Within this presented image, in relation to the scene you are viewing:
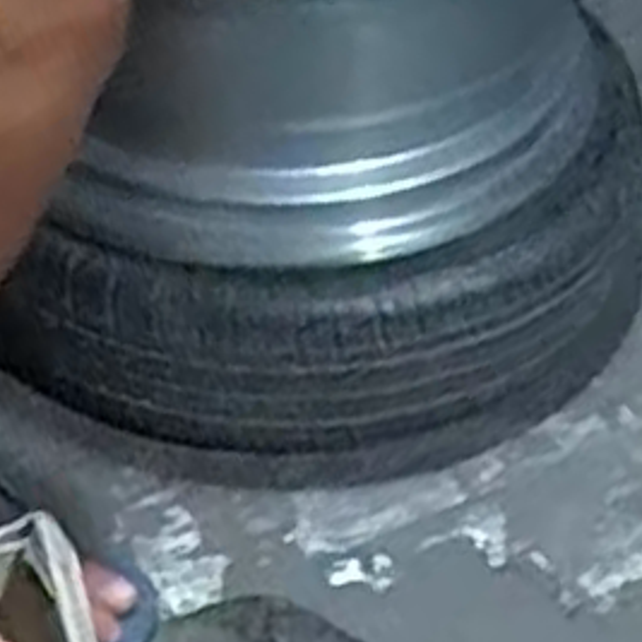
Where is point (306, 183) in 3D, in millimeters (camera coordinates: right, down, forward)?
(-9, -86, 931)

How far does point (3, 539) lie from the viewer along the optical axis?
0.790 m

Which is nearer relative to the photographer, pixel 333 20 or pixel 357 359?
pixel 333 20

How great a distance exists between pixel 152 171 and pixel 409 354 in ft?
0.669

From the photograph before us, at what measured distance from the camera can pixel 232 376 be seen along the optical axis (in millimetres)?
960

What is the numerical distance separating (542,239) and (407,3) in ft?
0.623

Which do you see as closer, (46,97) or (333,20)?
(46,97)

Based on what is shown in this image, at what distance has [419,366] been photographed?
0.969m

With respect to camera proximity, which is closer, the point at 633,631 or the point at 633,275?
the point at 633,631

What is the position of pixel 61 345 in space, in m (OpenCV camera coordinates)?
(-0.176, 0.016, 1.005)

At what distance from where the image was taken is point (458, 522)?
987 mm

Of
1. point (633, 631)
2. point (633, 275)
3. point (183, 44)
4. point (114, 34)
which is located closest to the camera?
point (114, 34)

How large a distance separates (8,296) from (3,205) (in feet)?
0.676

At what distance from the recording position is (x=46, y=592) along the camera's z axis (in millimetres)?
788

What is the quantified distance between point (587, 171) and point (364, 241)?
19.1 centimetres

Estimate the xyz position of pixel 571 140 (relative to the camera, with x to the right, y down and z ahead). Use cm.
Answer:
(17.3, -12.5, 102.8)

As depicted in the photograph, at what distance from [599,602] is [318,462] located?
0.205 metres

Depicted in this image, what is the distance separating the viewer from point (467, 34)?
36.90 inches

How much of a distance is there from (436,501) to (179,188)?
0.274 metres

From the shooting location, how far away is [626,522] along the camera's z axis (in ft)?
3.243

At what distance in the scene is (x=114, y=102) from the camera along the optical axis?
0.850 metres

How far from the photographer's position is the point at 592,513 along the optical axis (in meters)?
0.993

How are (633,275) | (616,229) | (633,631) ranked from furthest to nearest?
(633,275), (616,229), (633,631)
